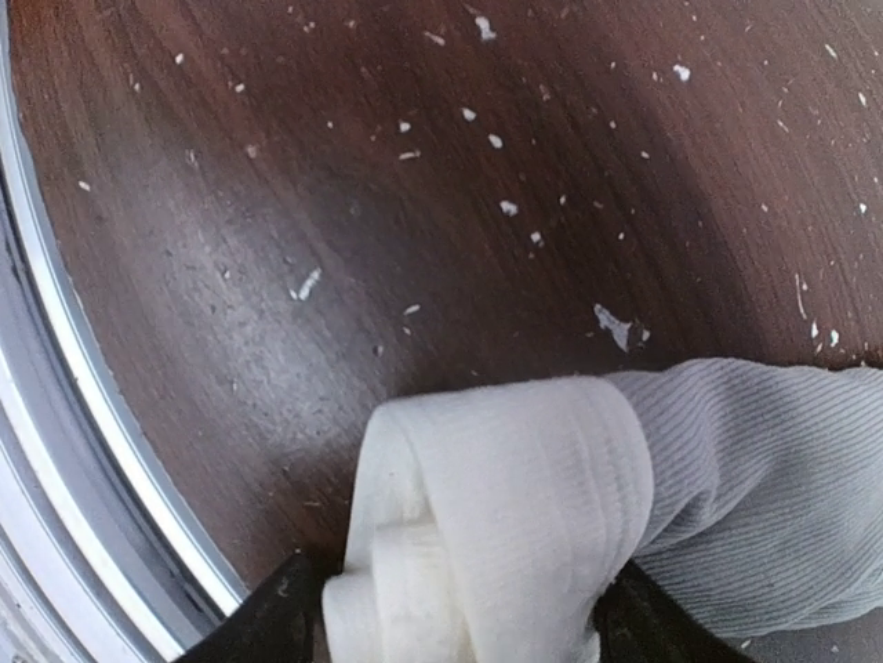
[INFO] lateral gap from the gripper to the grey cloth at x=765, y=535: Right 6.8 cm.
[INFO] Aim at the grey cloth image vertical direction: Up.
